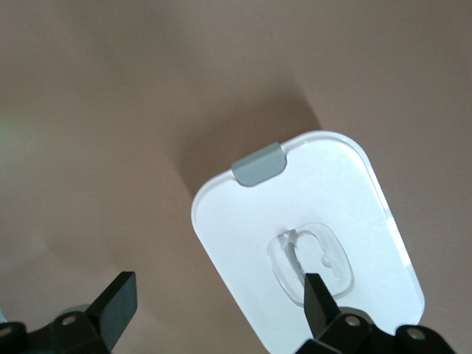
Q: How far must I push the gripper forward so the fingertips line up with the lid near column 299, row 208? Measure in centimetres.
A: 19.4
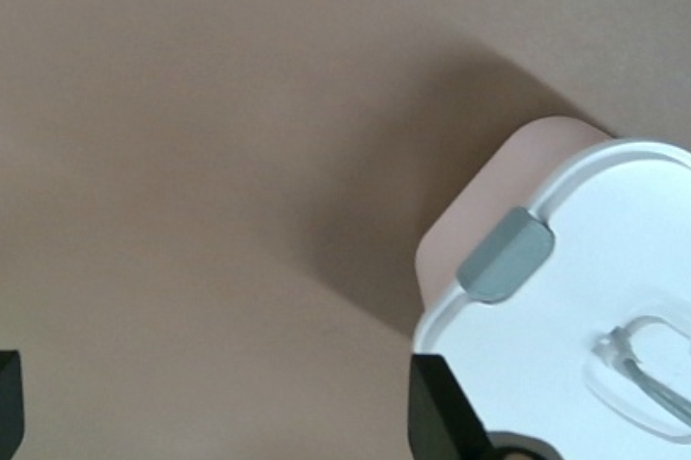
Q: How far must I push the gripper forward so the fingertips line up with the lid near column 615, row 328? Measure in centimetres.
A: 27.0
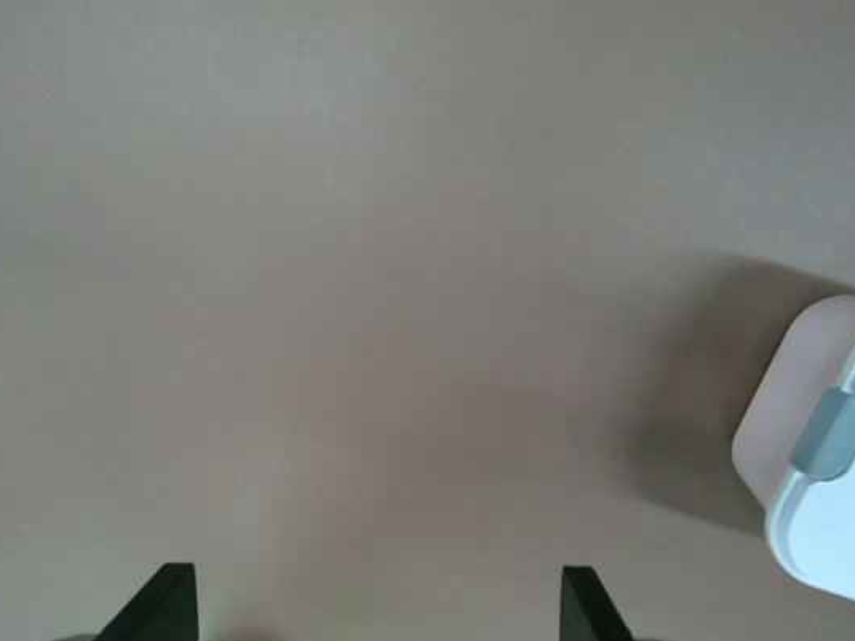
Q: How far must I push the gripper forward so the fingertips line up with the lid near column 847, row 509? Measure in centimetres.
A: 28.3
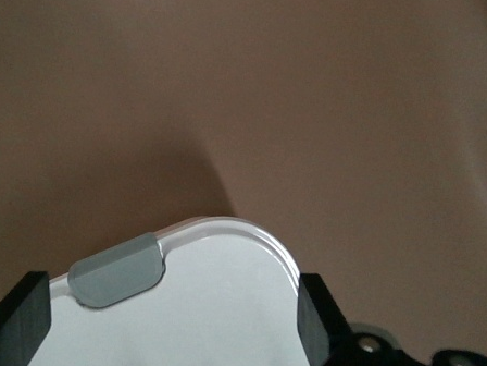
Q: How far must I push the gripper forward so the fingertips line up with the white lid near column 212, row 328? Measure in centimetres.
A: 12.4
